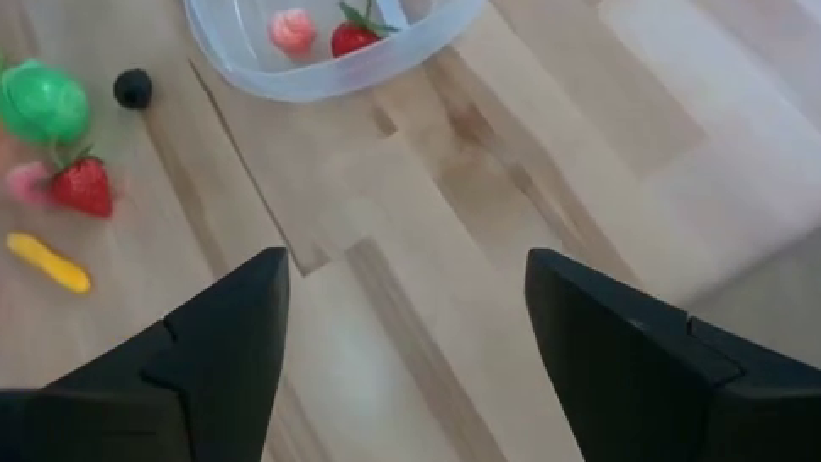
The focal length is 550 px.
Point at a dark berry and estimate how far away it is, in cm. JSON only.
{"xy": [132, 87], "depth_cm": 33.9}
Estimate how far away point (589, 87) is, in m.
0.306
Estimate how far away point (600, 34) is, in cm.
31.4
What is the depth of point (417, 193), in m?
0.303
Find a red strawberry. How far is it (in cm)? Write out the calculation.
Position in the image: (80, 193)
Opposite edges: (77, 208), (94, 158)
Size in the image = √((94 − 77)² + (208 − 158)²) = 53 px
Physical size ≈ 3.0 cm
Distance from the camera = focal length × physical size ÷ size in the image = 550 × 3.0 ÷ 53 = 31.1 cm
